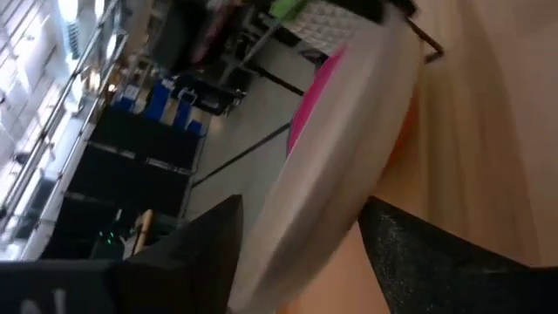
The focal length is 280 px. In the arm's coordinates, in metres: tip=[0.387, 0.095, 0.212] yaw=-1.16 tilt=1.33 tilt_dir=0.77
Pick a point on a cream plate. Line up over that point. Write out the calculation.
Cream plate: at (336, 166)
Spot straight below the gripper: (553, 309)
Error right in the image: about 0.023 m, ignoring height (the point only appears left of the landing spot because of the viewpoint)
Error up in the image: about 0.002 m
Image right, in the arm's axes = (cos(yaw), sin(yaw)) = (cos(-1.16), sin(-1.16)) = (0.399, -0.917)
Image up, in the arm's axes = (-sin(yaw), cos(yaw)) = (0.917, 0.399)
Move = error right * image right + error up * image up = 0.023 * (0.399, -0.917) + 0.002 * (0.917, 0.399) = (0.011, -0.020) m
New position = tip + move = (0.387, 0.095) + (0.011, -0.020) = (0.398, 0.075) m
Length of the move = sqrt(0.011^2 + (-0.020)^2) = 0.023 m
Lined up before moving (within 0.02 m)? 0.023 >= 0.02, so no
